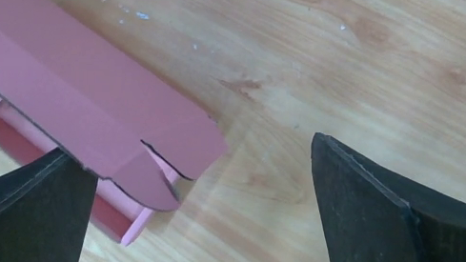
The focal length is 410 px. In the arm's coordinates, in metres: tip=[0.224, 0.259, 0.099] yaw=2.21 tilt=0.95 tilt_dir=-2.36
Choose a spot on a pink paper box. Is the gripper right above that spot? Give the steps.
Pink paper box: pixel (64, 94)
Going straight down, the gripper lands at: (225, 138)
Gap right in the image ≈ -0.041 m
Gap up in the image ≈ 0.019 m
Image right, in the arm's axes = (cos(yaw), sin(yaw)) = (cos(2.21), sin(2.21)) = (-0.597, 0.803)
Image up, in the arm's axes = (-sin(yaw), cos(yaw)) = (-0.803, -0.597)
Move = gap right · image right + gap up · image up = -0.041 · (-0.597, 0.803) + 0.019 · (-0.803, -0.597) = (0.009, -0.044) m
New position = tip + move = (0.224, 0.259) + (0.009, -0.044) = (0.233, 0.215) m
Distance to move = √(0.009² + (-0.044)²) = 0.045 m
Lined up (within 0.02 m)? 0.045 ≥ 0.02, so no
